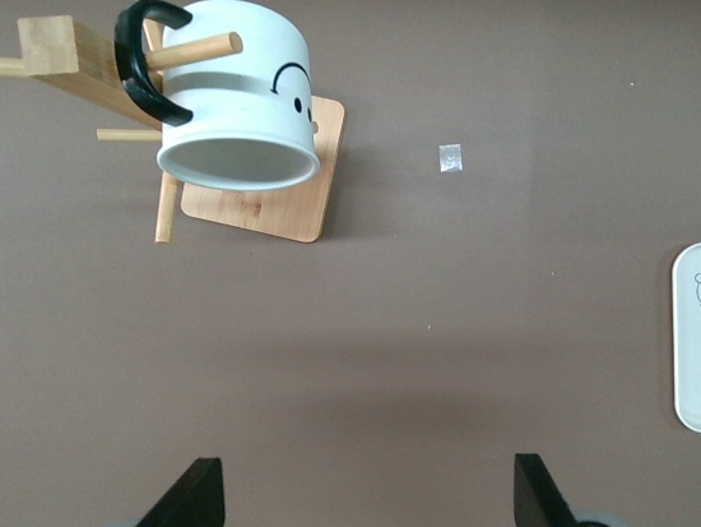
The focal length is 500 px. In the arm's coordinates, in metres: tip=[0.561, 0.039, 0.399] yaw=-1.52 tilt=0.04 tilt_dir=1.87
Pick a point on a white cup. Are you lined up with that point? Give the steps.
White cup: pixel (236, 111)
Where the gripper would land: (406, 299)
Error right in the picture ≈ -0.082 m
Error up in the picture ≈ 0.144 m
Picture right, in the arm's axes = (cos(yaw), sin(yaw)) = (cos(-1.52), sin(-1.52)) = (0.051, -0.999)
Picture up, in the arm's axes = (-sin(yaw), cos(yaw)) = (0.999, 0.051)
Move = error right × picture right + error up × picture up = -0.082 × (0.051, -0.999) + 0.144 × (0.999, 0.051) = (0.140, 0.089) m
Target = tip + move = (0.561, 0.039) + (0.140, 0.089) = (0.701, 0.128) m
Length of the move = √(0.140² + 0.089²) = 0.166 m
Lined up (within 0.02 m)? 0.166 ≥ 0.02, so no
